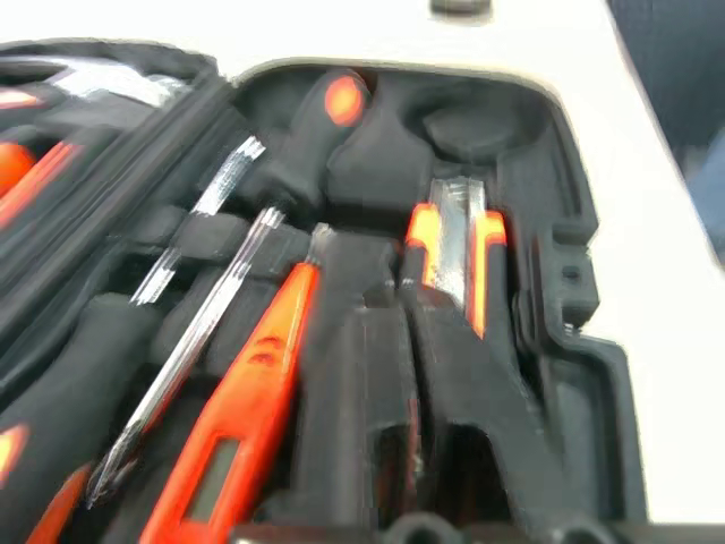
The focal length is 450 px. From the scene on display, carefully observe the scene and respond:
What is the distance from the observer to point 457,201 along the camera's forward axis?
14.9cm

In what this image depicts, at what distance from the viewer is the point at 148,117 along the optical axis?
0.603 ft

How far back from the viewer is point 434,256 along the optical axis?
0.121 m

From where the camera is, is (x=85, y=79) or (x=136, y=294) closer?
(x=136, y=294)

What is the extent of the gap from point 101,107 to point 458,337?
7.48 inches

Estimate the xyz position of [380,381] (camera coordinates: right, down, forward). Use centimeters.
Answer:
(0.3, 1.5, 6.5)

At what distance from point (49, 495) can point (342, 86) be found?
6.72 inches

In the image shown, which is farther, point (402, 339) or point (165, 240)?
point (165, 240)

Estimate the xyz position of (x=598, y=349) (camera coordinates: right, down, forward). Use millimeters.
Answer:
(52, 16, 97)

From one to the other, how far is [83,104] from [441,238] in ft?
0.554

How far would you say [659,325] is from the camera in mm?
134

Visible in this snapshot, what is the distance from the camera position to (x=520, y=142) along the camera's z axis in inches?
6.97

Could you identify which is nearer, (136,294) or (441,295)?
(441,295)

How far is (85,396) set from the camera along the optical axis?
9.9 centimetres

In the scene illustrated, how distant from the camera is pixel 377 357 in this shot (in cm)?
6.9

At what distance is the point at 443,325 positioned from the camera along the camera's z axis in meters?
0.080

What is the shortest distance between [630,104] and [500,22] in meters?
0.135
